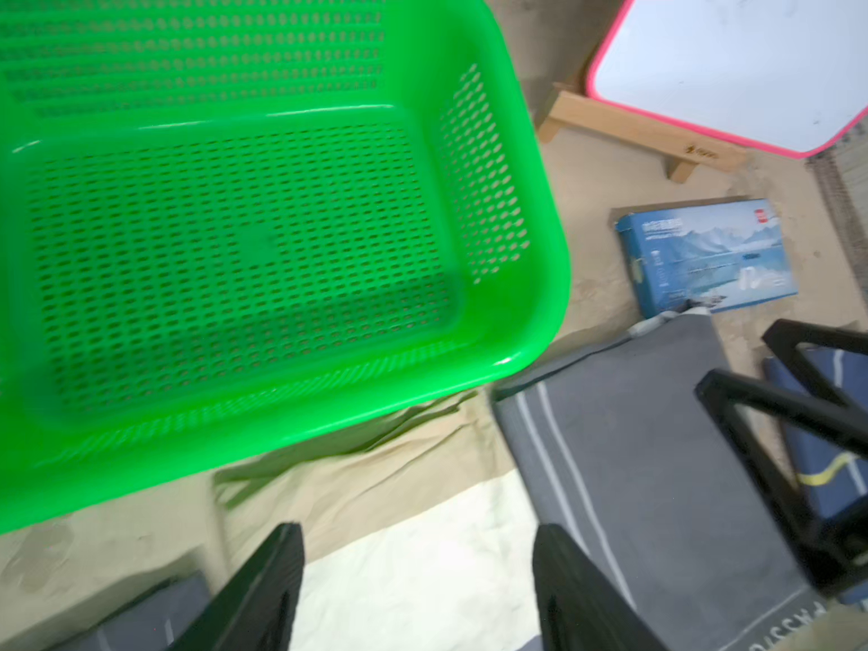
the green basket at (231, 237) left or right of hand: left
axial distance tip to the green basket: 20.8 centimetres
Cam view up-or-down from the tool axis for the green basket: up
